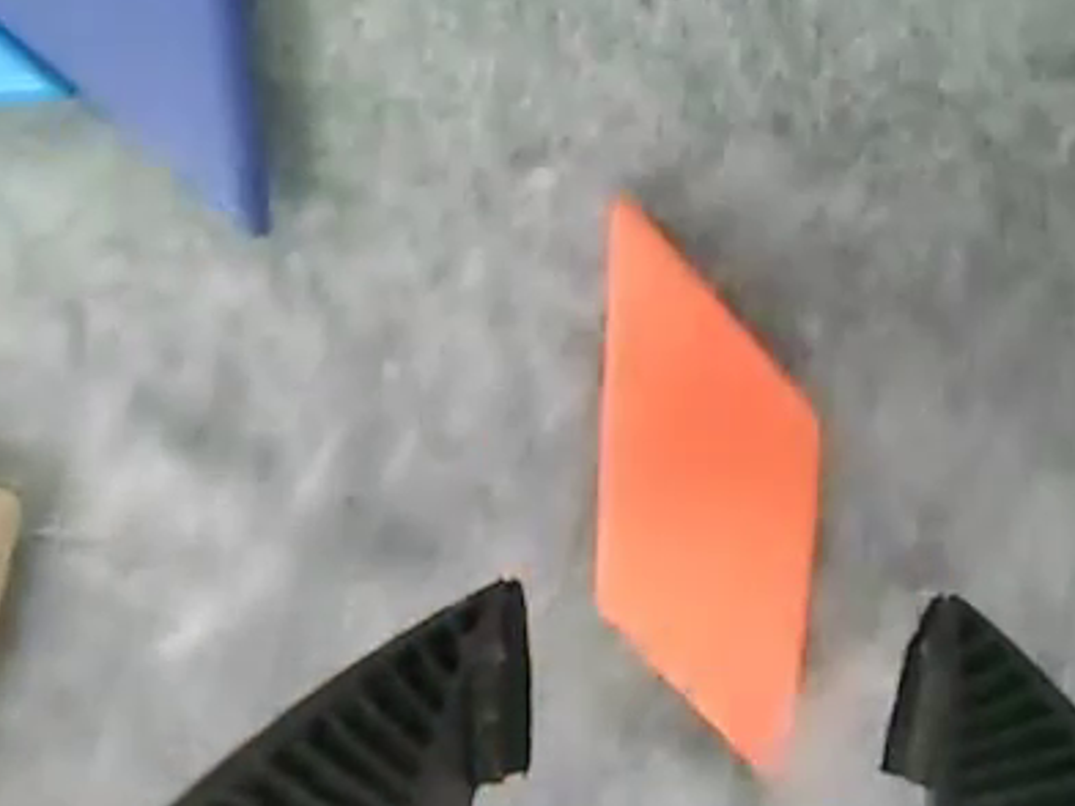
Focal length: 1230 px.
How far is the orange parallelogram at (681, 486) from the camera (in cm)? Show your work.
Physical span ≈ 2.7 cm
Edges: (596, 483), (820, 491)
Apparent span = √((820 - 596)² + (491 - 483)²) = 224 px
Depth = focal length × physical span / apparent span = 1230 × 2.7 / 224 = 14.8 cm
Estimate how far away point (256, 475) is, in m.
0.15
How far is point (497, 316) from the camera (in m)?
0.15
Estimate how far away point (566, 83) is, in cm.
14.1
